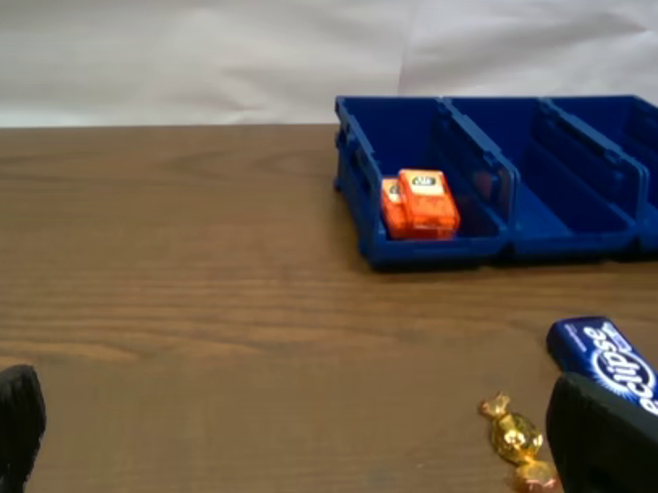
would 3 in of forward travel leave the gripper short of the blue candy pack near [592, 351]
Yes
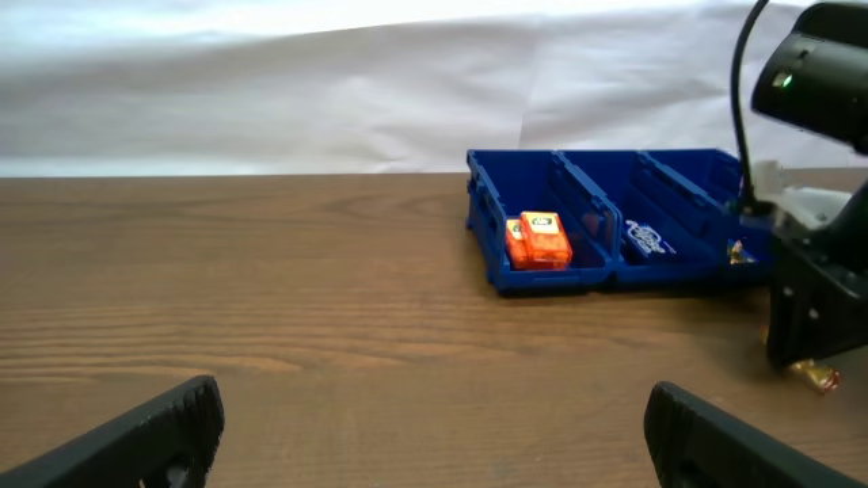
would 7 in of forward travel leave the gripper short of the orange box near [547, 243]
Yes
